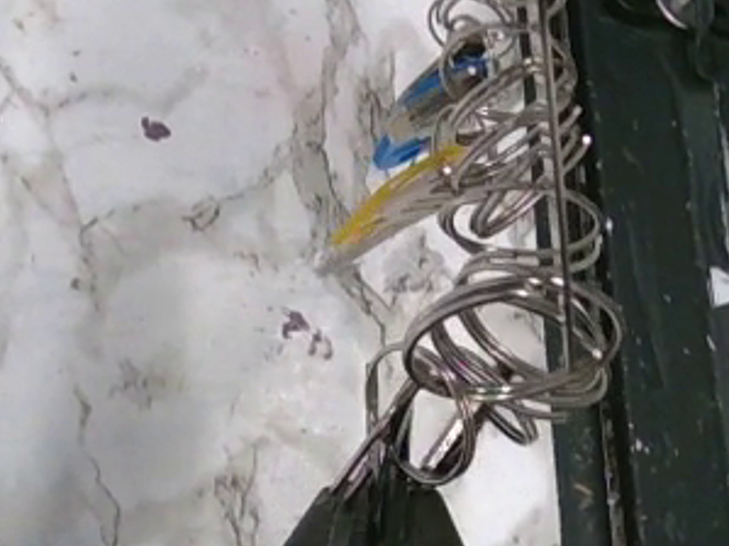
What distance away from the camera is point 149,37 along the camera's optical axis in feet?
1.12

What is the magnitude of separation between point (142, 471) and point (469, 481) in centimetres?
10.6

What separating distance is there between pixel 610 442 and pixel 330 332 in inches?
4.53

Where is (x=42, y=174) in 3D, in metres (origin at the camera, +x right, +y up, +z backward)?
(-0.100, 0.030, -0.310)

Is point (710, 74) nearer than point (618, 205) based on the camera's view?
No

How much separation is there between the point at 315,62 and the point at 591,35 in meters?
0.13

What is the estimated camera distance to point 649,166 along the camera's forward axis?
395mm

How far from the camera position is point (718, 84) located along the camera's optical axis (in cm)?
41.8

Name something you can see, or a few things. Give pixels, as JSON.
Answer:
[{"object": "keyring", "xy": [513, 320]}]

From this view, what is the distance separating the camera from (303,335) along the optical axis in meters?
0.32

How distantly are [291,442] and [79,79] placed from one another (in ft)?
0.45

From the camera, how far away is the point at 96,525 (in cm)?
27.4

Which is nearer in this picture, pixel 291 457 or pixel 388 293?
pixel 291 457

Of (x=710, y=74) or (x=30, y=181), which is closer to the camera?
(x=30, y=181)

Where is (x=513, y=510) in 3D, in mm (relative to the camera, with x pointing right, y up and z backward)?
(51, -81, -316)

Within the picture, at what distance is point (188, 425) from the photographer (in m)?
0.29

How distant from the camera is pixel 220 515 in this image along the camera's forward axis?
28.6 cm

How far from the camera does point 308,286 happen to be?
0.32 meters
